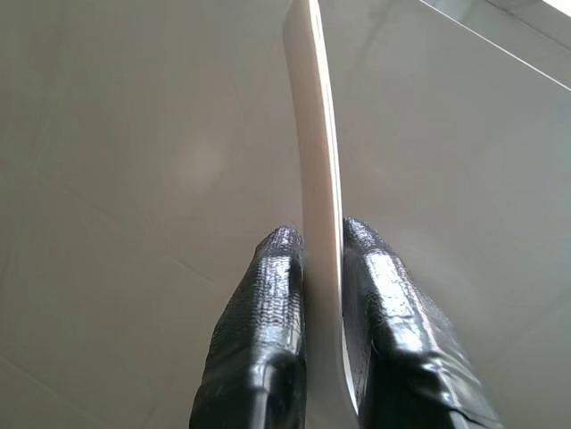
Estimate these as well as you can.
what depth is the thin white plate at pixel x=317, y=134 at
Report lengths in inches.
3.2

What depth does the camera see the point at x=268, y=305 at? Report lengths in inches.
2.5

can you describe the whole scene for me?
a gripper with two glossy black fingers holds a thin, off-white strip-like object seen nearly edge-on. behind it is a smooth grey-beige surface with faint reflections and a few light marks. a pale edge of that surface runs across the top right corner, with a brighter area beyond it.

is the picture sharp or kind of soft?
a bit soft and hazy

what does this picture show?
two shiny black gripper fingers are pinching a thin, pale, slightly curved flat piece above a plain greyish surface.

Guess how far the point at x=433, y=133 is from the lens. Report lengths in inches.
8.7

